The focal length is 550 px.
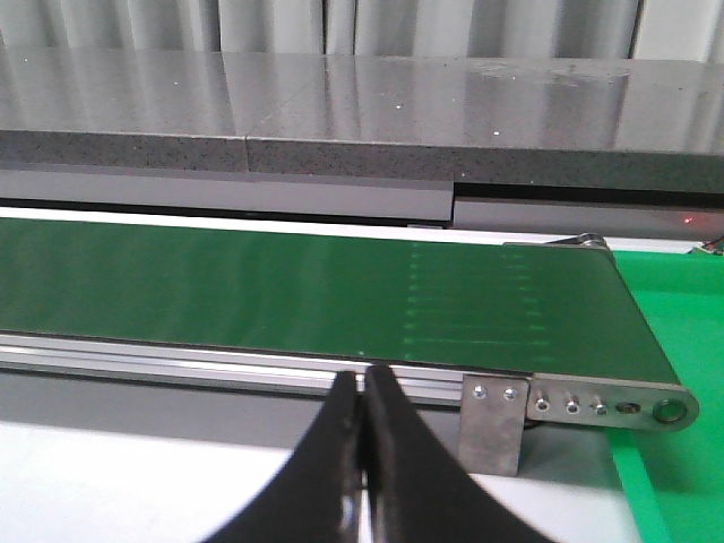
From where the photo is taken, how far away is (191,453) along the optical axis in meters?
0.337

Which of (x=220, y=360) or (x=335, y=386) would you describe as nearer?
(x=335, y=386)

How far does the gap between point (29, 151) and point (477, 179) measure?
0.496m

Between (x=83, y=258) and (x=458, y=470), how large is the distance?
0.395 metres

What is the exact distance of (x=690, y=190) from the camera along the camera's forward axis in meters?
0.539

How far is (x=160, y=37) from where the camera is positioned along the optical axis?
1.184m

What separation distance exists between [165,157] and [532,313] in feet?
1.448

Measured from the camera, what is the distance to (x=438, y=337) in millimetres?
315

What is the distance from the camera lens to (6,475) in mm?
322

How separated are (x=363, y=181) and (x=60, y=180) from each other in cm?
36.3

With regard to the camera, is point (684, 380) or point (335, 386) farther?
point (684, 380)

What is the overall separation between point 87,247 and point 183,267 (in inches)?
3.49

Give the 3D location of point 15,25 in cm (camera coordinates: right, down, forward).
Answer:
(-75.9, -50.7, 120.4)

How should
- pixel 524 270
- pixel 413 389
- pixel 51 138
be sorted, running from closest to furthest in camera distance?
pixel 413 389 < pixel 524 270 < pixel 51 138

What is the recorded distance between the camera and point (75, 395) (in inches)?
15.04

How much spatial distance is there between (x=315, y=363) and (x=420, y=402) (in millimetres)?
62

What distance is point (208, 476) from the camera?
12.66 inches

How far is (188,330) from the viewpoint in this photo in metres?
0.326

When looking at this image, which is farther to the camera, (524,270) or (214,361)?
(524,270)

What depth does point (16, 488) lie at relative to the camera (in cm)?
31.4

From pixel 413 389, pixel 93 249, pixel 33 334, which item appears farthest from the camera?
pixel 93 249

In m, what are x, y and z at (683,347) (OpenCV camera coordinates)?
(0.235, 0.065, 0.414)

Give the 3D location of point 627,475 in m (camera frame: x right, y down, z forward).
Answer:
(0.131, 0.108, 0.280)
